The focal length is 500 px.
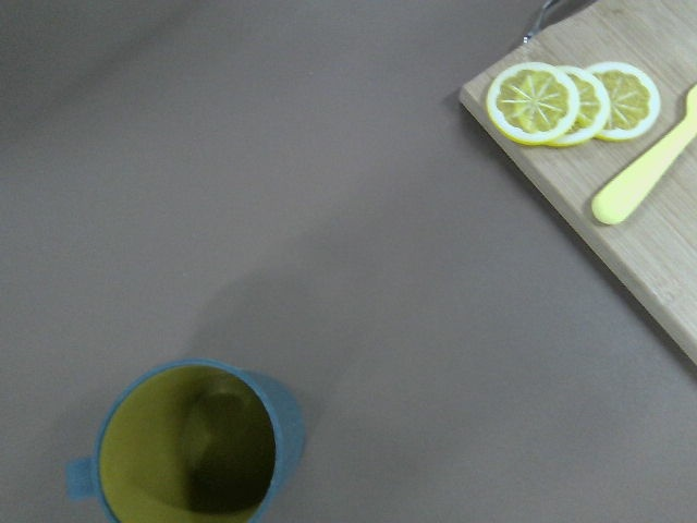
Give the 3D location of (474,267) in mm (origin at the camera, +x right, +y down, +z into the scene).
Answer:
(82, 5, 331)

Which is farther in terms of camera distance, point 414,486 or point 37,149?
point 37,149

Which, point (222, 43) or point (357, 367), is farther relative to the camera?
point (222, 43)

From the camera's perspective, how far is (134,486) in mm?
243

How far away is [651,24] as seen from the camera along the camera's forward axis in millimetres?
350

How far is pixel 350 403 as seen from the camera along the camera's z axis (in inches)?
12.39

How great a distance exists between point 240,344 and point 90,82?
23.1 cm

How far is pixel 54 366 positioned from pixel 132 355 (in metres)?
0.051

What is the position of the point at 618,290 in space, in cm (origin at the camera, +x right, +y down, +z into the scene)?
(17.2, 2.0, 32.3)

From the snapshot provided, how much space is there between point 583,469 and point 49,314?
353 millimetres

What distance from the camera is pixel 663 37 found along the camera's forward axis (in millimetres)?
347

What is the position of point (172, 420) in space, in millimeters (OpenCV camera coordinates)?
(-103, 93, 292)

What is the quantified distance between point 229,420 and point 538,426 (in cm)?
18.9

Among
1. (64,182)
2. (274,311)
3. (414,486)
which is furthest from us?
(64,182)

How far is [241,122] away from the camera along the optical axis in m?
0.364

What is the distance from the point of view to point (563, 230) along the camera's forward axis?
334mm

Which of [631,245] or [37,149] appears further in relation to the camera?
[37,149]

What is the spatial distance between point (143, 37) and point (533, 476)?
41.1cm

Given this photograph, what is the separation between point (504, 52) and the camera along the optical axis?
1.209 feet

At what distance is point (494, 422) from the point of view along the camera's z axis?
0.308 m

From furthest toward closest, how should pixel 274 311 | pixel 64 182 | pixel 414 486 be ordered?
1. pixel 64 182
2. pixel 274 311
3. pixel 414 486

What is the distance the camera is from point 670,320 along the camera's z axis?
305 mm

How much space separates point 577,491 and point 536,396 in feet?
0.191
